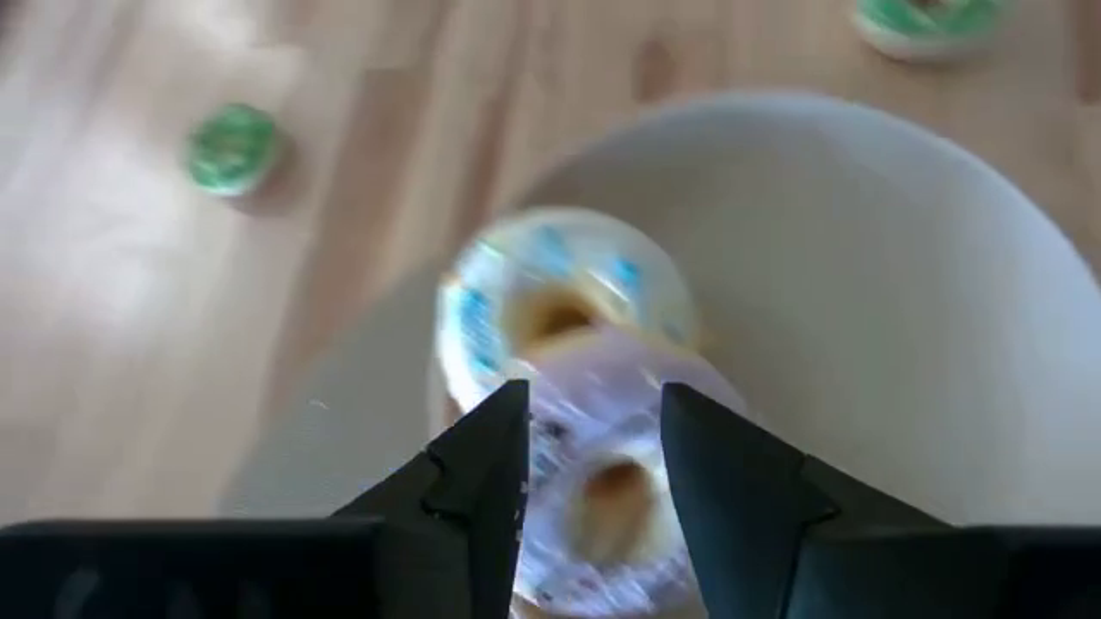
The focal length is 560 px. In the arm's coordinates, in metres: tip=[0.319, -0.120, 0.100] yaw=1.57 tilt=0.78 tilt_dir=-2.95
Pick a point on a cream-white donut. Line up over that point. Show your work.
Cream-white donut: pixel (559, 269)
Going straight down, the gripper lands at: (617, 438)
Error right in the image ≈ -0.017 m
Error up in the image ≈ 0.057 m
Image right, in the arm's axes = (cos(yaw), sin(yaw)) = (cos(1.57), sin(1.57)) = (0.001, 1.000)
Image up, in the arm's axes = (-sin(yaw), cos(yaw)) = (-1.000, 0.001)
Move = error right * image right + error up * image up = -0.017 * (0.001, 1.000) + 0.057 * (-1.000, 0.001) = (-0.057, -0.017) m
New position = tip + move = (0.319, -0.120) + (-0.057, -0.017) = (0.262, -0.137) m
Distance to move = sqrt((-0.057)^2 + (-0.017)^2) = 0.059 m
Lined up before the move (within 0.02 m)? 0.059 >= 0.02, so no
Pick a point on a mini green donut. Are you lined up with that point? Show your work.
Mini green donut: pixel (234, 147)
Going straight down, the gripper lands at: (617, 438)
Error right in the image ≈ -0.183 m
Error up in the image ≈ 0.156 m
Image right, in the arm's axes = (cos(yaw), sin(yaw)) = (cos(1.57), sin(1.57)) = (0.001, 1.000)
Image up, in the arm's axes = (-sin(yaw), cos(yaw)) = (-1.000, 0.001)
Move = error right * image right + error up * image up = -0.183 * (0.001, 1.000) + 0.156 * (-1.000, 0.001) = (-0.156, -0.183) m
New position = tip + move = (0.319, -0.120) + (-0.156, -0.183) = (0.163, -0.303) m
Distance to move = sqrt((-0.156)^2 + (-0.183)^2) = 0.240 m
Lined up (within 0.02 m)? 0.240 >= 0.02, so no
